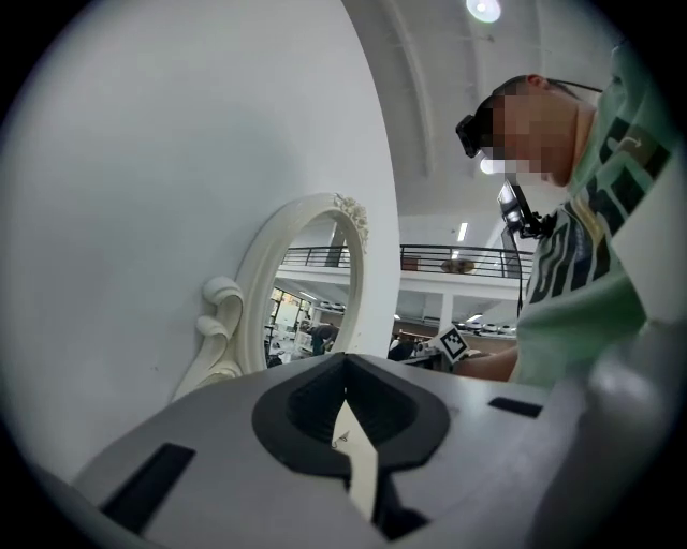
Report the depth value at the spot at 384,346.
A. 27.2 inches
B. 59.4 inches
C. 129.7 inches
B.

Between the spot at 210,318 and the spot at 383,189, which is at greater depth?
A. the spot at 383,189
B. the spot at 210,318
A.

So is the spot at 468,219 further from the camera than 400 inches, would you say?
A. No
B. Yes
A.

Could you estimate how far the spot at 253,135 is from the camera?
A. 17.3 inches
B. 4.3 inches
C. 8.6 inches
D. 2.2 inches
C.

is the spot at 286,186 closer than 6 inches to the camera
A. Yes
B. No
B.

